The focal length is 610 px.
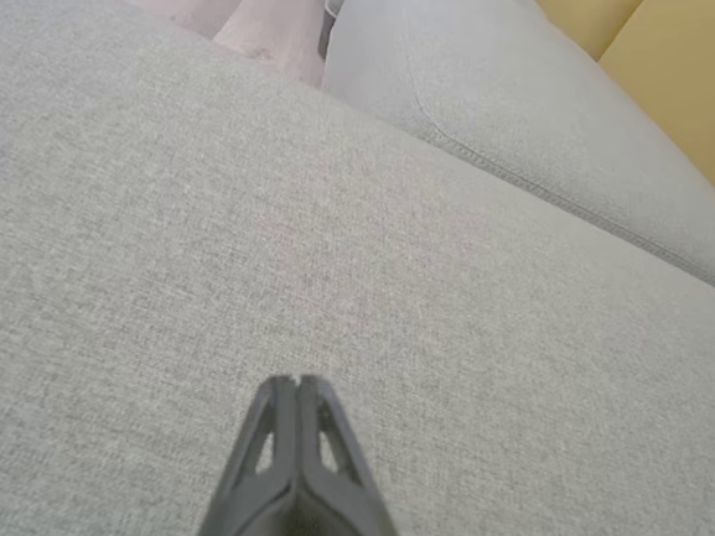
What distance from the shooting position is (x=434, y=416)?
19.2 centimetres

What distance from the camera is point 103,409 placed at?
0.457ft

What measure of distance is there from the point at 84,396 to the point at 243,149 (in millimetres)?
154

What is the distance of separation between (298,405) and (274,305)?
0.104 metres

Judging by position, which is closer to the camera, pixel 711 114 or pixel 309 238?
pixel 309 238

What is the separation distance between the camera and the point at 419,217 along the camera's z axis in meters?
0.296

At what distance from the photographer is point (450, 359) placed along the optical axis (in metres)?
0.219

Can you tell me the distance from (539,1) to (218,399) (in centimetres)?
220.9

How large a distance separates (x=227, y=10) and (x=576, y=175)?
131.7 centimetres

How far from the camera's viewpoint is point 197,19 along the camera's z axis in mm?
1511

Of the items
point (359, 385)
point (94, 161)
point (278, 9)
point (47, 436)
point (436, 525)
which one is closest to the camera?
point (47, 436)

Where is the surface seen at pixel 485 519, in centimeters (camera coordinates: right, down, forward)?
(3.7, 7.2, 17.0)

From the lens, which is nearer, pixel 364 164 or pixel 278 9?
pixel 364 164

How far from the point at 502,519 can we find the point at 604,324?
15.1 cm

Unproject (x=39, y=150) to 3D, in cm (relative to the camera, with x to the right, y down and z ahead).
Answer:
(-10.7, -4.0, 20.0)

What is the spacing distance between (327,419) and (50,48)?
0.795 ft

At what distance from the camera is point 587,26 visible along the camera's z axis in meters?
1.715

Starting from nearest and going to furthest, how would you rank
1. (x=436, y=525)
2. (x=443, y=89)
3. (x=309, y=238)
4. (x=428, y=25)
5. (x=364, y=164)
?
(x=436, y=525) < (x=309, y=238) < (x=364, y=164) < (x=443, y=89) < (x=428, y=25)

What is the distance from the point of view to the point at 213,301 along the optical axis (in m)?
0.184

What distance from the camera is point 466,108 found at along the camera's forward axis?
65.0 centimetres

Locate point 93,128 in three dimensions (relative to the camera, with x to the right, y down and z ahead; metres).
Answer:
(-0.098, -0.052, 0.225)

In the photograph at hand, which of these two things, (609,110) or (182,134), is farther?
(609,110)

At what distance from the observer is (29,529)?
112mm
